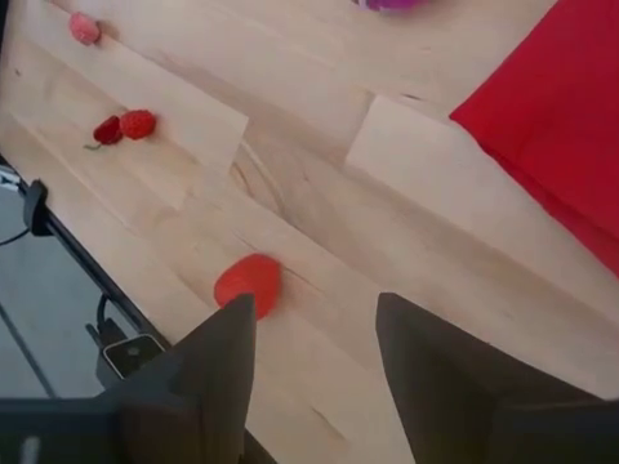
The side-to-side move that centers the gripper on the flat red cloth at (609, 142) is 0.110 meters to the right.
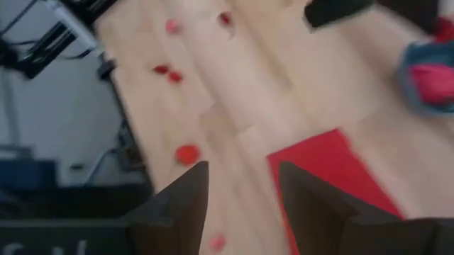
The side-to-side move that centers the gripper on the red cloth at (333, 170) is 0.151 meters to the right.
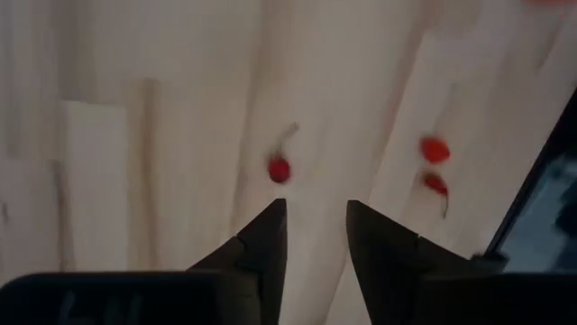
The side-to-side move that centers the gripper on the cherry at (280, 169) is 0.019 meters to the left.
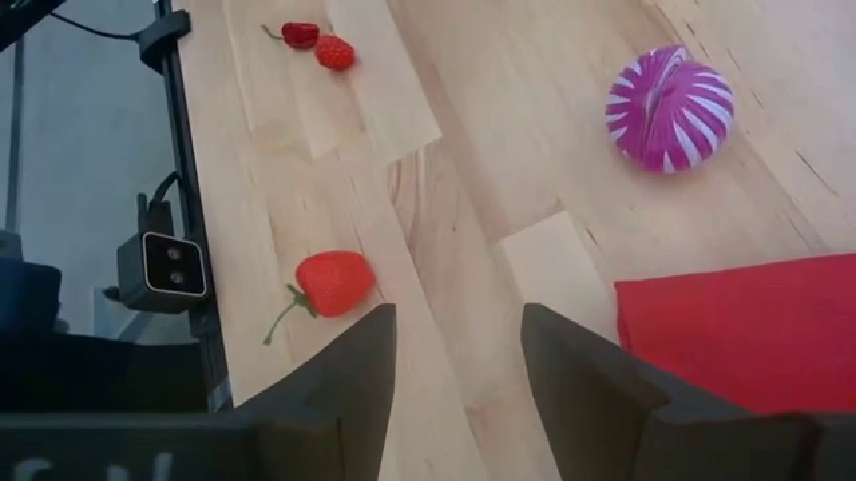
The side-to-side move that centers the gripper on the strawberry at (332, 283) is 0.063 meters to the left.
